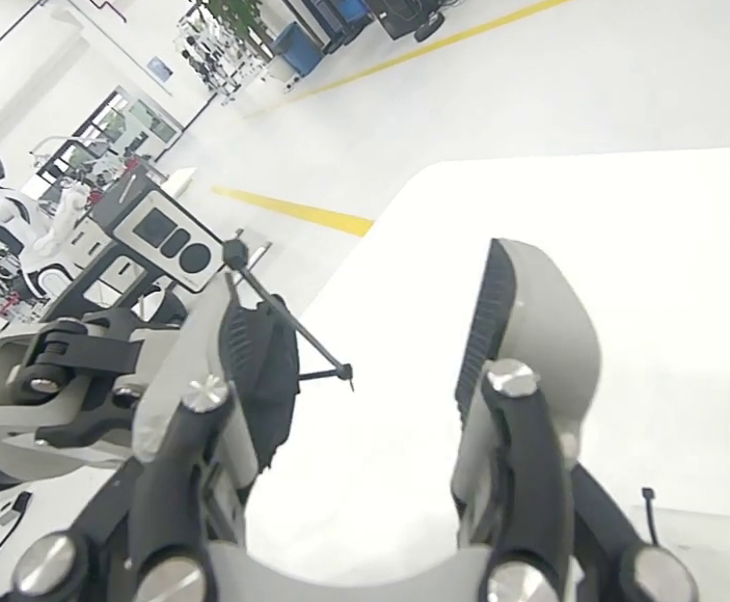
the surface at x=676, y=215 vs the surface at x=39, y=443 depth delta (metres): 0.19
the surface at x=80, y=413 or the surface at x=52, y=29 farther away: surface at x=52, y=29
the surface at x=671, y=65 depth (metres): 1.47
